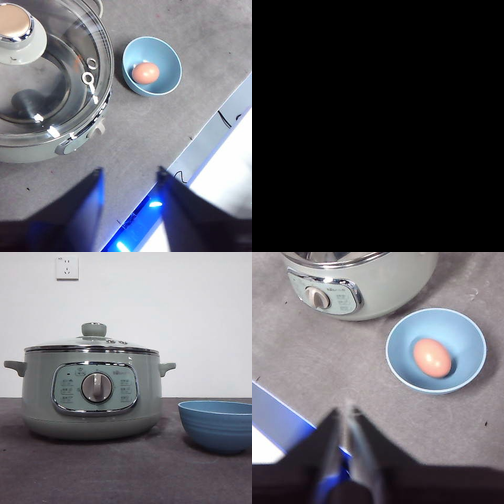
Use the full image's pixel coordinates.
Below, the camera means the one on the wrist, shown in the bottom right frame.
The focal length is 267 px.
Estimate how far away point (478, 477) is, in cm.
5.5
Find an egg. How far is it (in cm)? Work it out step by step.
Location: (432, 356)
Edges: (416, 342), (448, 373)
Size in pixels = sqrt((448 - 416)^2 + (373 - 342)^2) = 45 px
Real size ≈ 5.9 cm
Depth = focal length * real size / size in pixels = 267 * 5.9 / 45 = 35.0 cm
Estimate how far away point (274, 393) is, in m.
0.429
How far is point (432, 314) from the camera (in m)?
0.368
